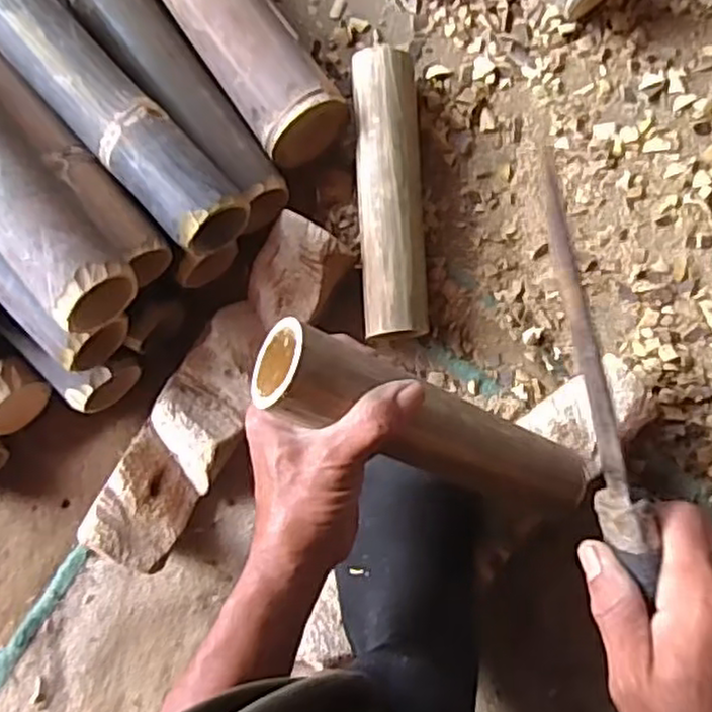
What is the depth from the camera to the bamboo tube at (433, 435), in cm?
44.9
